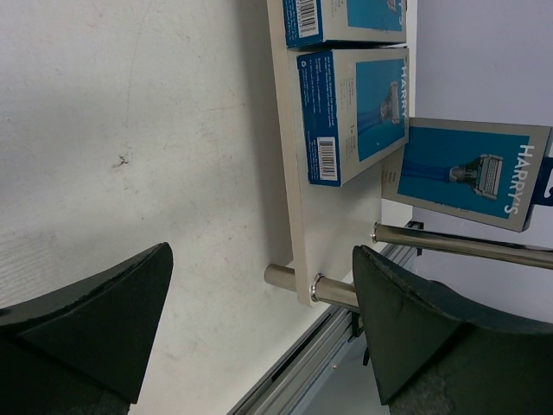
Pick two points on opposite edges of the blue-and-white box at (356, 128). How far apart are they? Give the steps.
True size: about 11.0 cm
Endpoints: (352, 49), (359, 173)
Size in pixels = sqrt((359 - 352)^2 + (173 - 49)^2) = 124 px
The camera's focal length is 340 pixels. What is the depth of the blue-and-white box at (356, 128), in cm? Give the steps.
Depth = focal length * true size / size in pixels = 340 * 11.0 / 124 = 30.2 cm
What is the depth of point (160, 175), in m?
0.27
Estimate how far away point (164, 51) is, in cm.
25.6
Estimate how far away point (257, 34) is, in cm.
33.3
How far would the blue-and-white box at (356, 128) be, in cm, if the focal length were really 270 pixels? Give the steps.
Depth = focal length * true size / size in pixels = 270 * 11.0 / 124 = 24.0 cm
